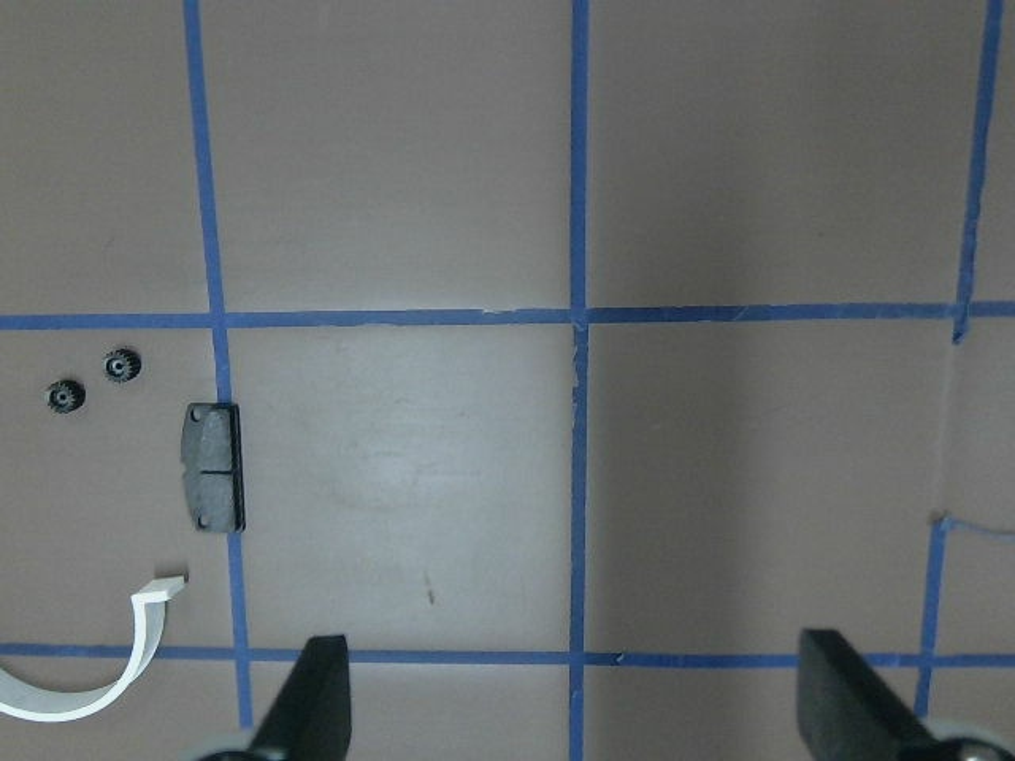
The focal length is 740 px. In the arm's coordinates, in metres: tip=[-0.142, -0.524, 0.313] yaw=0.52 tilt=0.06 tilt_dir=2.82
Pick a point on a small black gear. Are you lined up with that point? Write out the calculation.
Small black gear: pixel (121, 365)
Where the gripper would land: (553, 435)
Gap right in the image ≈ -0.282 m
Gap up in the image ≈ 0.052 m
Image right, in the arm's axes = (cos(yaw), sin(yaw)) = (cos(0.52), sin(0.52)) = (0.868, 0.497)
Image up, in the arm's axes = (-sin(yaw), cos(yaw)) = (-0.497, 0.868)
Move = gap right × image right + gap up × image up = -0.282 × (0.868, 0.497) + 0.052 × (-0.497, 0.868) = (-0.271, -0.095) m
Goal = tip + move = (-0.142, -0.524) + (-0.271, -0.095) = (-0.413, -0.619) m
Length of the move = √((-0.271)² + (-0.095)²) = 0.287 m
Lined up (within 0.02 m)? 0.287 ≥ 0.02, so no
